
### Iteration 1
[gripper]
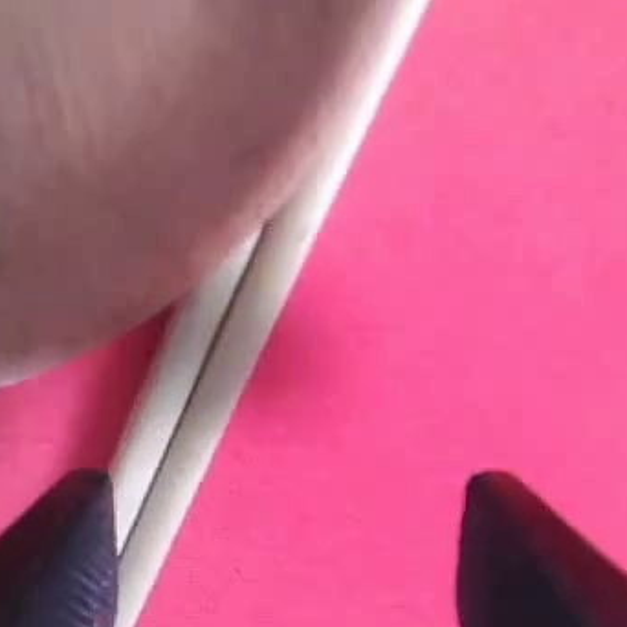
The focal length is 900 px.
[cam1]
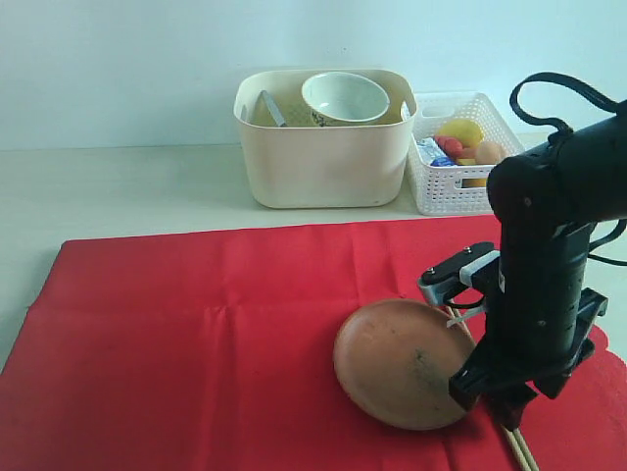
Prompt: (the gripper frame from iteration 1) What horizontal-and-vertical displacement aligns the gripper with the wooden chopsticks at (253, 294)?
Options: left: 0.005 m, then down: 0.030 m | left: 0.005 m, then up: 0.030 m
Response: left: 0.005 m, then up: 0.030 m


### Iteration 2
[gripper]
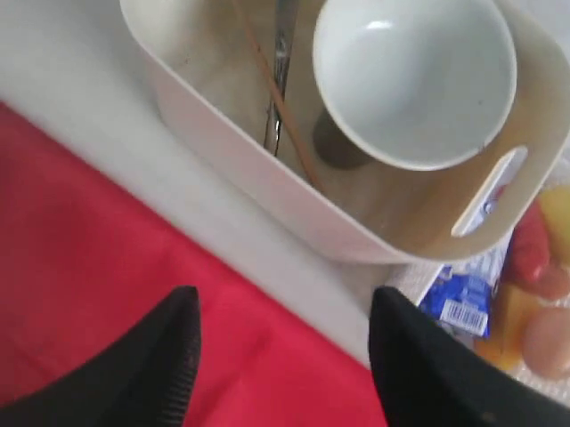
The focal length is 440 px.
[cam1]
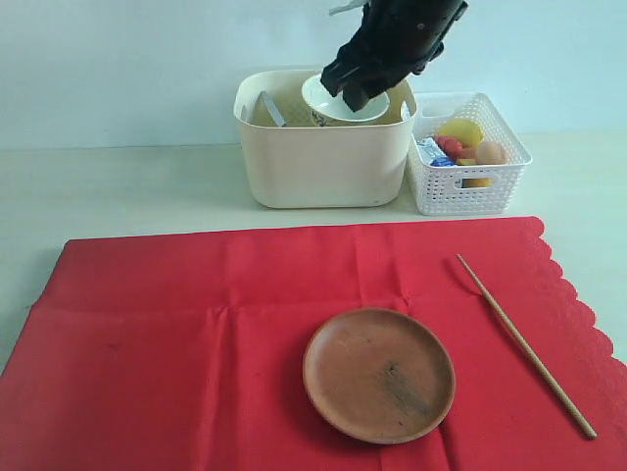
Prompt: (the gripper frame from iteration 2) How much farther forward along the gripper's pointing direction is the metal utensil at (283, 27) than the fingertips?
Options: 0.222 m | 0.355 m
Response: 0.222 m

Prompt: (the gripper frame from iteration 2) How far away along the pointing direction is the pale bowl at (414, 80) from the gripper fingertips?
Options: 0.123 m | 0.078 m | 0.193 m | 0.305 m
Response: 0.193 m

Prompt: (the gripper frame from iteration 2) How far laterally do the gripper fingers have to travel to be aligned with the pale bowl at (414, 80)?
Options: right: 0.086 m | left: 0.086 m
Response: right: 0.086 m

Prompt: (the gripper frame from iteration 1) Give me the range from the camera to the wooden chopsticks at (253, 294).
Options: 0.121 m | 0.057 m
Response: 0.121 m

